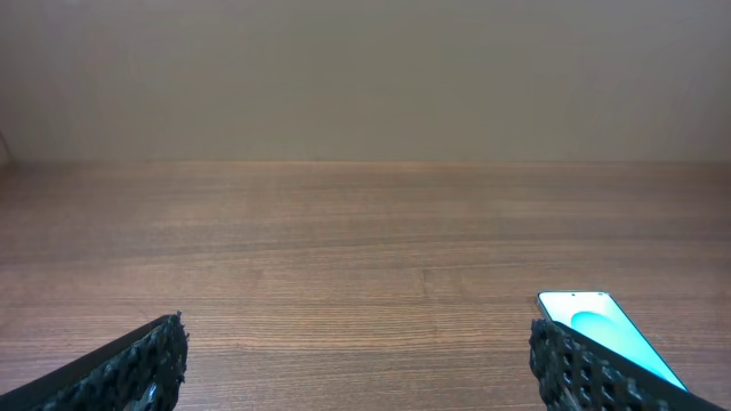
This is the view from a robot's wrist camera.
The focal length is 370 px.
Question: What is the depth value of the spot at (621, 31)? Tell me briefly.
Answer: Approximately 53.8 cm.

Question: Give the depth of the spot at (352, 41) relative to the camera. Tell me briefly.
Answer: Roughly 53.4 cm.

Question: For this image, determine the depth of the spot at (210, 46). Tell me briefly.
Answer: Approximately 53.0 cm.

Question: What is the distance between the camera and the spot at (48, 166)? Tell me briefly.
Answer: About 59.5 cm.

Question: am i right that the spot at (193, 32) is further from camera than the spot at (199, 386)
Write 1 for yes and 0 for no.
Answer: 1

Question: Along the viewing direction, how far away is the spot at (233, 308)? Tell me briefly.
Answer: Around 33.4 cm.

